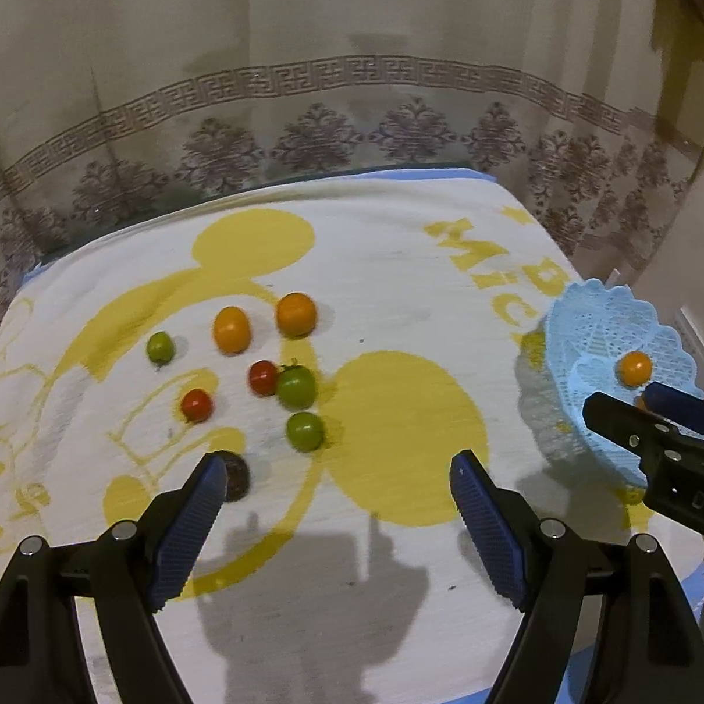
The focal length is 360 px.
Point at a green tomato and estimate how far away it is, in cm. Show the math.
Location: (304, 428)
Opposite edges: (304, 411), (304, 452)
Size in pixels = 452 - 411 = 41 px
Actual size ≈ 3.1 cm
Distance from the camera = focal length · actual size / size in pixels = 360 · 3.1 / 41 = 27.2 cm
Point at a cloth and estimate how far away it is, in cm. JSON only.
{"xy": [340, 598], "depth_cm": 22.0}
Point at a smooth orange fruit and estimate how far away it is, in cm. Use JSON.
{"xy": [633, 368], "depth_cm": 27.2}
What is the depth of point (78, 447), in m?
0.27
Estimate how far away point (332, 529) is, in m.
0.25
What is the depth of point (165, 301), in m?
0.36
